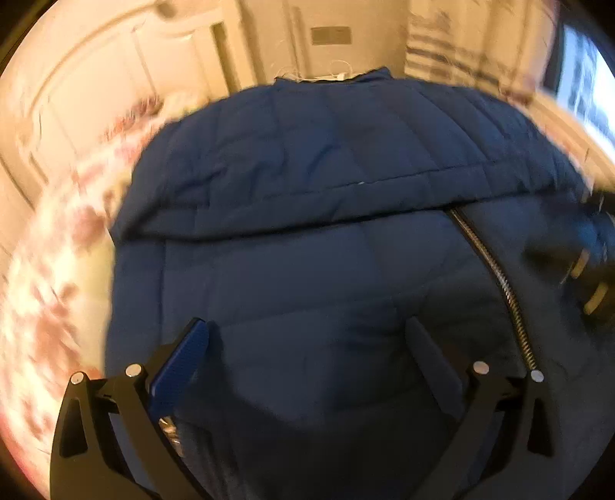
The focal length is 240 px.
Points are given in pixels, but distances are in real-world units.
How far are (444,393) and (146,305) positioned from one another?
159mm

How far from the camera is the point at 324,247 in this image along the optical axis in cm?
12.5

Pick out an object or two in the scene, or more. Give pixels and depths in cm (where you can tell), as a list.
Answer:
- window [588,85]
- navy blue quilted jacket [308,185]: 14.0 cm
- metal zipper [500,277]: 10.2 cm
- floral bedspread [58,269]

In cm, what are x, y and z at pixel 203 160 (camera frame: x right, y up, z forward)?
(-7.2, 6.4, 14.7)

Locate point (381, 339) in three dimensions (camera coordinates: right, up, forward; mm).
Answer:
(35, -41, 102)

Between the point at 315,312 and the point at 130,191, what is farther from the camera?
the point at 130,191

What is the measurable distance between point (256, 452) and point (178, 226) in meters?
0.141

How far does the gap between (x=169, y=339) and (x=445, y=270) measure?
0.497ft

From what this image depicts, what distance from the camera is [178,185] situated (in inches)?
5.44

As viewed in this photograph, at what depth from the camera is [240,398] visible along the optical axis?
9.3 centimetres

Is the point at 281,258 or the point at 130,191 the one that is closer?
the point at 281,258

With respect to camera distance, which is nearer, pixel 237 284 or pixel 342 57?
pixel 237 284

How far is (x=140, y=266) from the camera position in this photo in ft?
0.438

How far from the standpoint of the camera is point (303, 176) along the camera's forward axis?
0.464 ft

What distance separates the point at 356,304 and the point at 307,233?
49 millimetres

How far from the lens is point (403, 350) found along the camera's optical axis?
98 mm

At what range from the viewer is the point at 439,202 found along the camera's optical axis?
13.3 centimetres

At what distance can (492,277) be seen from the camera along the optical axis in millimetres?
103
